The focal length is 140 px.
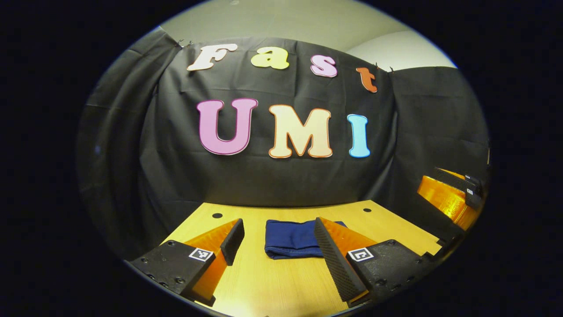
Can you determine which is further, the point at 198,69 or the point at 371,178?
the point at 371,178

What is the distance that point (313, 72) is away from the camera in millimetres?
657

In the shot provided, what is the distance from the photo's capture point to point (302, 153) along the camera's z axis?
69.6 cm

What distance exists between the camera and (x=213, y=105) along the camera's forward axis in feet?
1.889

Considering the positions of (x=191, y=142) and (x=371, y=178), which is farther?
(x=371, y=178)

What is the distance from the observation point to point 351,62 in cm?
69.1

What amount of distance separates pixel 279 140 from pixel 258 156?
0.434ft

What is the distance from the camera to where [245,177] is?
0.669 metres

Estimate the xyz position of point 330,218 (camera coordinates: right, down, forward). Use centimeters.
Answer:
(24.6, 32.6, 62.4)

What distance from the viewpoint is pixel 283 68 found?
0.622m

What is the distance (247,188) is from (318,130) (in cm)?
49.4

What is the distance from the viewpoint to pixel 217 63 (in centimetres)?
52.9

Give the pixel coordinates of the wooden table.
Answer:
(281, 282)

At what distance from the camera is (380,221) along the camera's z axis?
20.73 inches

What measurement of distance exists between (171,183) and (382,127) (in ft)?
4.537

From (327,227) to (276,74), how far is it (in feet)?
2.562

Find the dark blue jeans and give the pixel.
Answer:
[290, 239]

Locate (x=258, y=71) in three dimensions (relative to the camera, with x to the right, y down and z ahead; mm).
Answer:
(-118, -531, 596)
